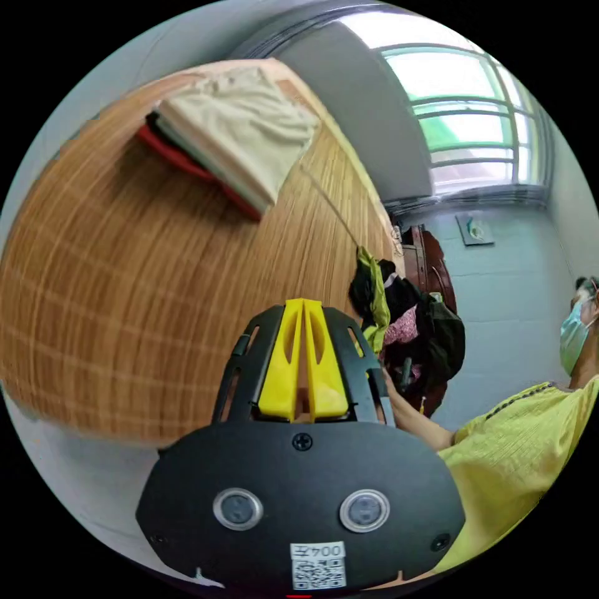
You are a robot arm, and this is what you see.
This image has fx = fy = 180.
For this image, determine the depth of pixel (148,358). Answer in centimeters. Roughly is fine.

About 18cm

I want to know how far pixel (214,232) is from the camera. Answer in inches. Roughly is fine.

About 10in

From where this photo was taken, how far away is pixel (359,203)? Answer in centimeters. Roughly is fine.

About 88cm

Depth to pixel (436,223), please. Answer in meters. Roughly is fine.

About 1.88m

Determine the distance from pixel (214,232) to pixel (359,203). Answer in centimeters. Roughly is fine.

About 90cm

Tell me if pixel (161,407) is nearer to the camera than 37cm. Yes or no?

Yes

